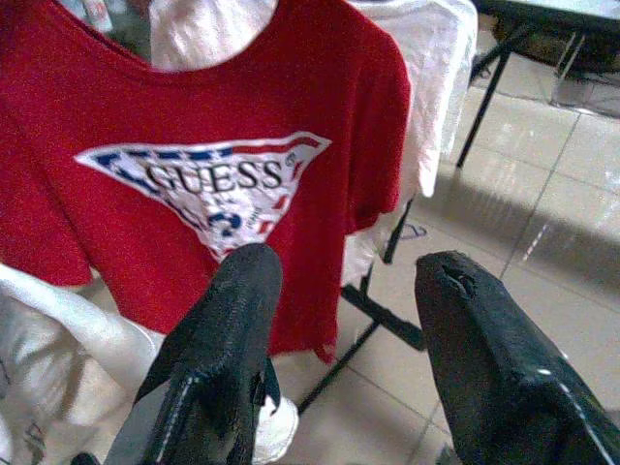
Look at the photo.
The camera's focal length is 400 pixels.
camera distance: the surface at x=239, y=342 less than the red shirt @ x=223, y=145? Answer: yes
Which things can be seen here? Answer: A printed T-shirt, white garments, a dark metal rack, a tiled floor and two dark gripper fingers.
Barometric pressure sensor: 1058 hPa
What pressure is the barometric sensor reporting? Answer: 1058 hPa
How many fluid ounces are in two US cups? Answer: 16 fluid ounces
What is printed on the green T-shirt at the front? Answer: The T-shirt at the front is red, not green, and it has a triangular logo reading GUESS.
Could you tell me how far apart the surface at x=385, y=325 and the surface at x=239, y=342 really are (centimetres)? Round it. Answer: ~92 cm
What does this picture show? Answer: A robot's dark gripper reaches toward clothes hanging on a rack above a shiny tiled floor.
